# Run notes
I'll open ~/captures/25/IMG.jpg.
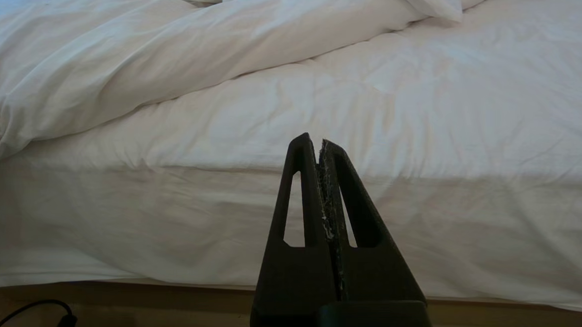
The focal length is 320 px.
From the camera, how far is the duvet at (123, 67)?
approximately 13.8 inches
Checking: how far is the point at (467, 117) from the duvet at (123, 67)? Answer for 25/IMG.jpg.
approximately 15.7 inches
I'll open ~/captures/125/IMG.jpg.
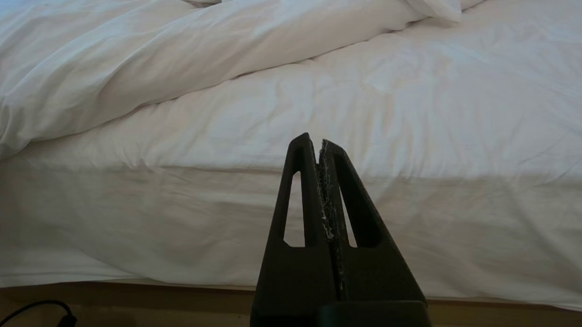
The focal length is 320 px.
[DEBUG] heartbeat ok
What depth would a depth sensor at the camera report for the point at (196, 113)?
approximately 15.4 inches
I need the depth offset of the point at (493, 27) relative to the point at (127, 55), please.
approximately 8.8 inches
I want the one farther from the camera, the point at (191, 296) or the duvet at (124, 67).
the point at (191, 296)
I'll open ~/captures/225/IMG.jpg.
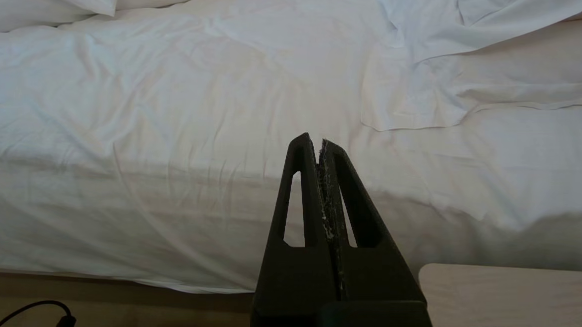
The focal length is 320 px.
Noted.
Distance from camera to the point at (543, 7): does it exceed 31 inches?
no
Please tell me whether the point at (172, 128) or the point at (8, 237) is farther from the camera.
the point at (8, 237)
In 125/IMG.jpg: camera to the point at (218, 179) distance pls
approximately 15.0 inches
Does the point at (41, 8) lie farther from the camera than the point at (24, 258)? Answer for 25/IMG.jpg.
no
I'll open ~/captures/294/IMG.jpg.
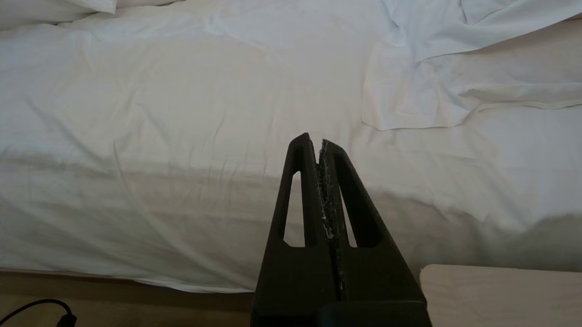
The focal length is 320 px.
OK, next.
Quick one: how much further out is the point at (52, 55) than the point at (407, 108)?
approximately 4.9 inches
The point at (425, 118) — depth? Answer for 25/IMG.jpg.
approximately 15.2 inches
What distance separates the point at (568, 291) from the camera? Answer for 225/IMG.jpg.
approximately 11.7 inches
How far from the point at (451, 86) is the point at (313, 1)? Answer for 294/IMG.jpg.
approximately 16.9 inches
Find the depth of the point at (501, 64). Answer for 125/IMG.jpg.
approximately 18.6 inches
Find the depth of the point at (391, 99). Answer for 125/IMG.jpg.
approximately 16.2 inches
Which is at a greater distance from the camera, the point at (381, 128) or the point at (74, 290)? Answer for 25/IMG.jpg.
the point at (74, 290)
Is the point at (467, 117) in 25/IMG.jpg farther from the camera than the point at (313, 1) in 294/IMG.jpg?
no
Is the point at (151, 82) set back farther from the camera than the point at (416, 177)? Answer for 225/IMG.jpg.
yes
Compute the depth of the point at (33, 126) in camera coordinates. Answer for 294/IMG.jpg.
approximately 15.1 inches
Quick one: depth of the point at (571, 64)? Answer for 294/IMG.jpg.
approximately 13.8 inches
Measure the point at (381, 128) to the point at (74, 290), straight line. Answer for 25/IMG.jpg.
approximately 31.9 inches
